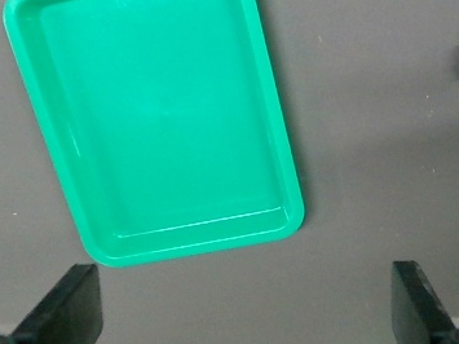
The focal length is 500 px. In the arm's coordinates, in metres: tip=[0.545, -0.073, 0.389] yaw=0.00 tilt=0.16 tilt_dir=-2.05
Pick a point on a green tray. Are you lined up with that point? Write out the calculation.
Green tray: at (141, 56)
Going straight down, the gripper lands at: (295, 82)
Offset right in the image ≈ -0.168 m
Offset up in the image ≈ 0.031 m
Image right, in the arm's axes = (cos(yaw), sin(yaw)) = (cos(0.00), sin(0.00)) = (1.000, 0.000)
Image up, in the arm's axes = (-sin(yaw), cos(yaw)) = (0.000, 1.000)
Move = offset right × image right + offset up × image up = -0.168 × (1.000, 0.000) + 0.031 × (0.000, 1.000) = (-0.168, 0.031) m
Goal = tip + move = (0.545, -0.073) + (-0.168, 0.031) = (0.377, -0.042) m
Distance to move = √((-0.168)² + 0.031²) = 0.171 m
Lined up (within 0.02 m)? 0.171 ≥ 0.02, so no
